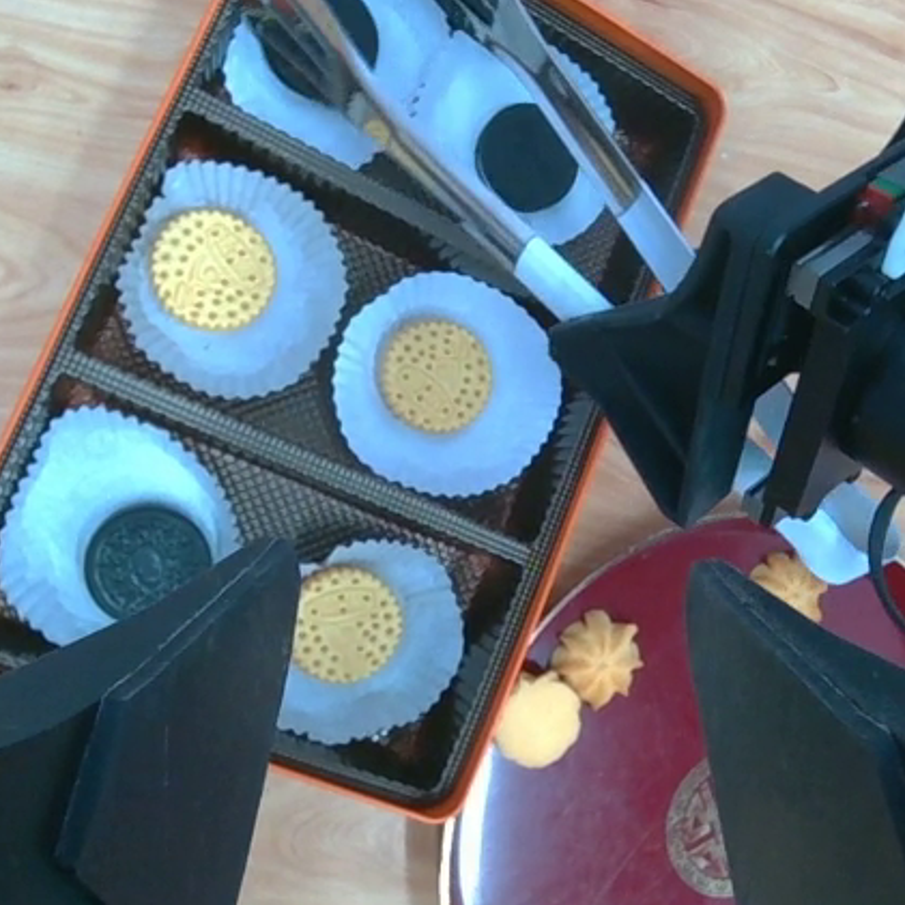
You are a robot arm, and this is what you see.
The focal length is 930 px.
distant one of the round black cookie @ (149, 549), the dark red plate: the dark red plate
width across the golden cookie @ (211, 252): 4.7 cm
